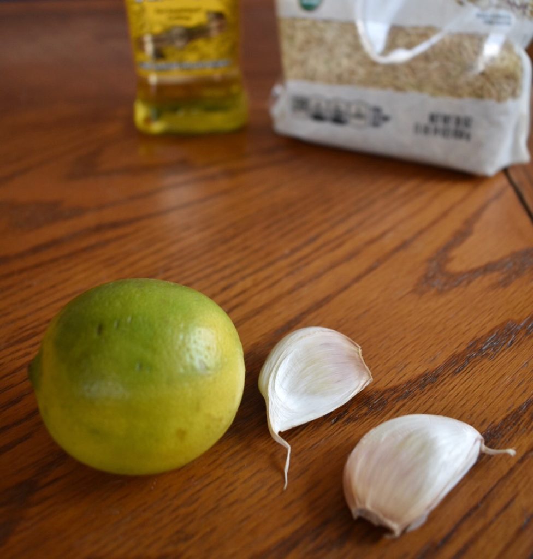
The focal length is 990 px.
### For my lab report, what is the width of the white garlic clove at (410,468)?
0.024 metres

### the lime at (138,376), width
a) 0.032 metres
b) 0.022 metres
c) 0.048 metres
d) 0.015 metres
c

### Give me the range from the camera to the white garlic clove at (410,468).
a) 0.233 metres
b) 0.357 metres
a

